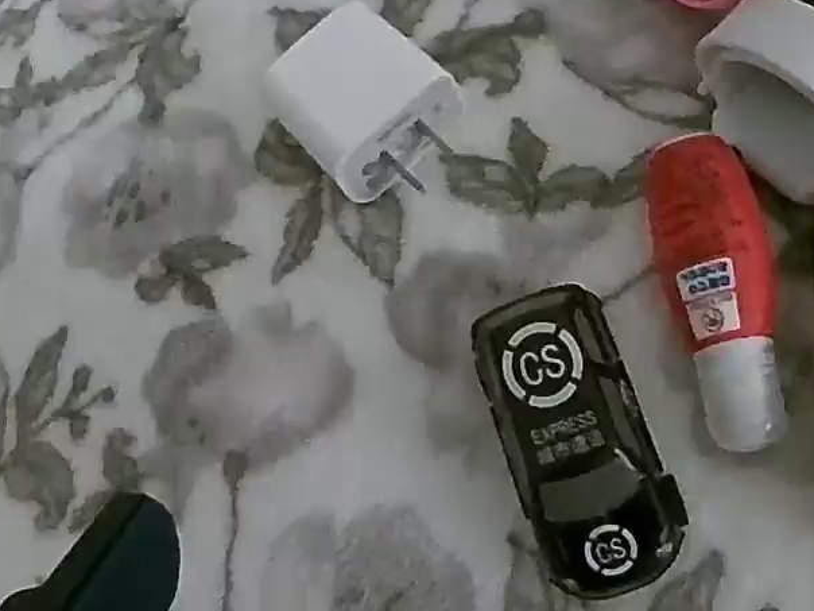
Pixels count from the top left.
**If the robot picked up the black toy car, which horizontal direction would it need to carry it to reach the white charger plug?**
Left.

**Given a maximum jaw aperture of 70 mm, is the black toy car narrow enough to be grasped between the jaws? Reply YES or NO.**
YES.

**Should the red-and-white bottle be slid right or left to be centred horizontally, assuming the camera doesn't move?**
Left.

